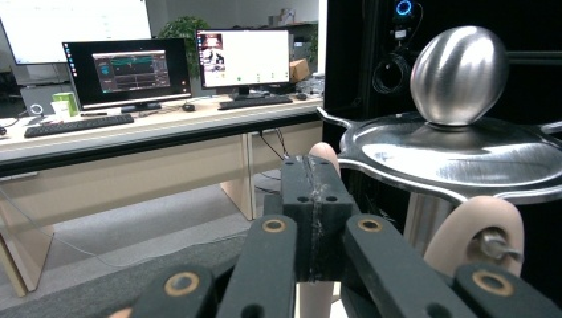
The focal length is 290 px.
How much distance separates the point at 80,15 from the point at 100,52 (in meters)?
2.85

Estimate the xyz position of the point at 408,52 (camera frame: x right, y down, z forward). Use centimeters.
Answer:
(56.1, -46.2, 123.7)

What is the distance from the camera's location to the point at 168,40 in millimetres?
1690

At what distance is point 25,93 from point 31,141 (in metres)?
3.63

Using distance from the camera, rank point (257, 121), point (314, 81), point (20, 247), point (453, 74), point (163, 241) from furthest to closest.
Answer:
point (314, 81) > point (163, 241) > point (20, 247) > point (257, 121) > point (453, 74)

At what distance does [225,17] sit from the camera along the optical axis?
5.35 meters

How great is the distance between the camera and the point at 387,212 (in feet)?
5.22

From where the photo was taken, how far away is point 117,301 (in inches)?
52.94

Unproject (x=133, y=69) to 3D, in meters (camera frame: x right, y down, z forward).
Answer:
(-0.847, -0.518, 1.654)

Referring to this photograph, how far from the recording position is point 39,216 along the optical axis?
4.347 feet

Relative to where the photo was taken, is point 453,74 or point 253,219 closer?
point 453,74

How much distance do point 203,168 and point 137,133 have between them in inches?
25.20

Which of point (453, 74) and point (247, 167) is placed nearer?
point (453, 74)

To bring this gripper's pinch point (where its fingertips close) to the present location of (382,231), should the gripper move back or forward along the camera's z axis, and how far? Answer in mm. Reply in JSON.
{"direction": "back", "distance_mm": 43}

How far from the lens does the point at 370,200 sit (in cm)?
160.3

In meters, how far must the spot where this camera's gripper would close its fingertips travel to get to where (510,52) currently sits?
1.18

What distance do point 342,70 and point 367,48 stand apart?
150 millimetres

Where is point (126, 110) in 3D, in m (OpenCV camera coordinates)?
(-0.902, -0.285, 1.687)

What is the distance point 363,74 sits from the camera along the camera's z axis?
1359 millimetres

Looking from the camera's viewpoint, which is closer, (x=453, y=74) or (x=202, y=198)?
(x=453, y=74)

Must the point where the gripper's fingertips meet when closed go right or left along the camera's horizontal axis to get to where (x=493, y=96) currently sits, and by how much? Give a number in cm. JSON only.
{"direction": "right", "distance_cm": 6.9}

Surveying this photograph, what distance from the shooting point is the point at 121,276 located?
1500 mm

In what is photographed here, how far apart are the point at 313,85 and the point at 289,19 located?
4.07m

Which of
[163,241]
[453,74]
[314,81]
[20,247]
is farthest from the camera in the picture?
[314,81]

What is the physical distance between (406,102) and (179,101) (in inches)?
54.96

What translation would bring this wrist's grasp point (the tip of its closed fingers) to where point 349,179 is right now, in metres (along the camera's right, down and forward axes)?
(0.382, 0.110, 1.505)

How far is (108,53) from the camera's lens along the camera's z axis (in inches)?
61.94
